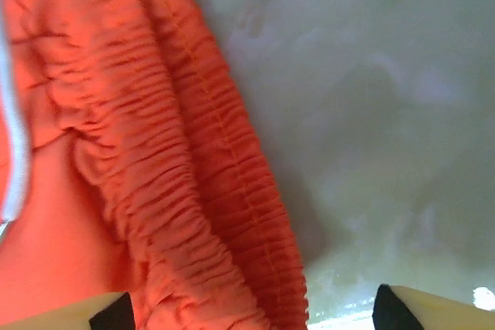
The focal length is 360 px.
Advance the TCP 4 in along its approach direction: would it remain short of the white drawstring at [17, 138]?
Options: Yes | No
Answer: No
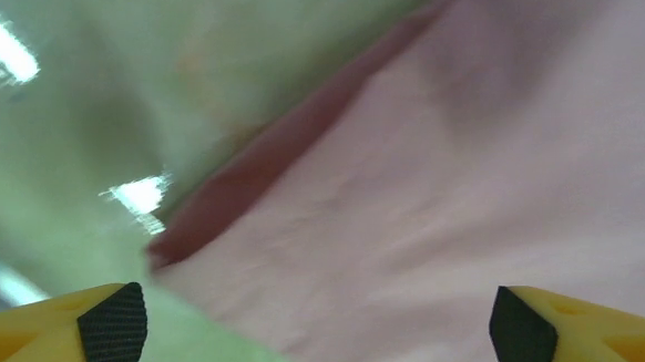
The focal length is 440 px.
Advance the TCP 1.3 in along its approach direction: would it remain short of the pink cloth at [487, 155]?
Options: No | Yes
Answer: Yes
